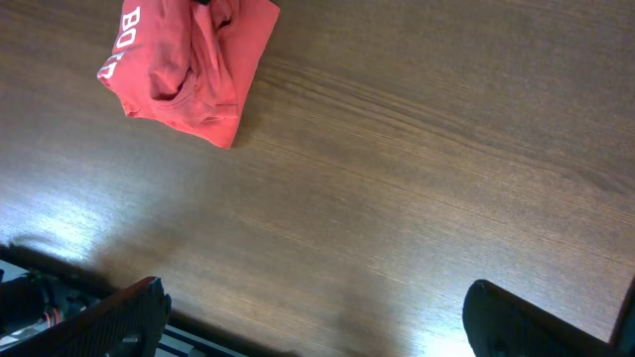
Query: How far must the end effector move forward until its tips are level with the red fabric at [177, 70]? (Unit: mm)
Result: approximately 310 millimetres
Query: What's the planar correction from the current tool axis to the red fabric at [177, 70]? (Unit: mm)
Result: left by 159 millimetres; up by 31 millimetres
